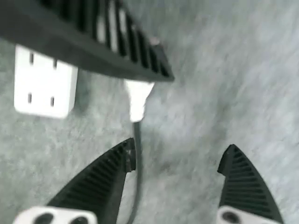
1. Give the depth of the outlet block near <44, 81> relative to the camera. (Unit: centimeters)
12.5
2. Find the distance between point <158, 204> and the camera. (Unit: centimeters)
19.5
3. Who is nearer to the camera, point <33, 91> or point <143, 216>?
point <33, 91>
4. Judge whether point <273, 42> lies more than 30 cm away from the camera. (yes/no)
no
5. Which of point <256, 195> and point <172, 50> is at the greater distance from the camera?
point <172, 50>
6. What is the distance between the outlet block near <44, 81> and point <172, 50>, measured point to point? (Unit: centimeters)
8.6
